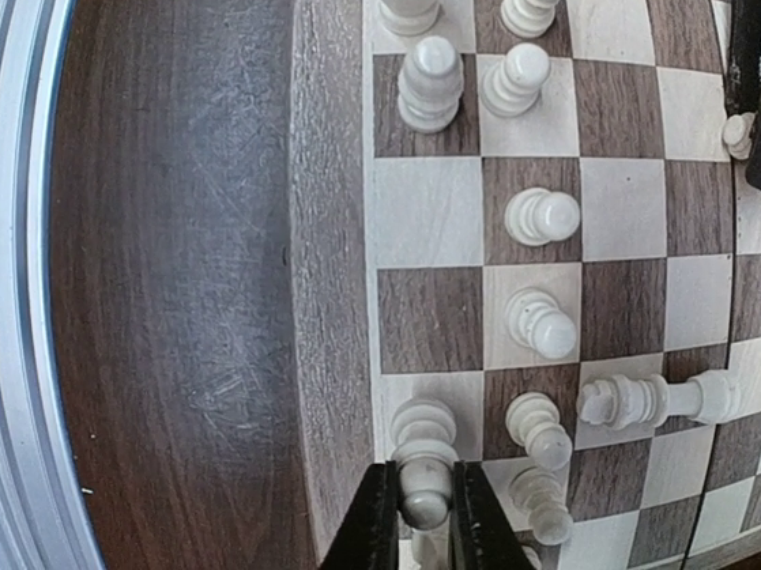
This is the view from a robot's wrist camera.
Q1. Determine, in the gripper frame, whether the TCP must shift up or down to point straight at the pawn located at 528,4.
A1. up

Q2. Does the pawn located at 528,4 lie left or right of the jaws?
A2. right

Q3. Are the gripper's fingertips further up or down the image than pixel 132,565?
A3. up

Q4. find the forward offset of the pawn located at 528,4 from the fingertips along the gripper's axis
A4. about 6.4 cm

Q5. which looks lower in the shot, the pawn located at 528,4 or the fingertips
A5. the fingertips

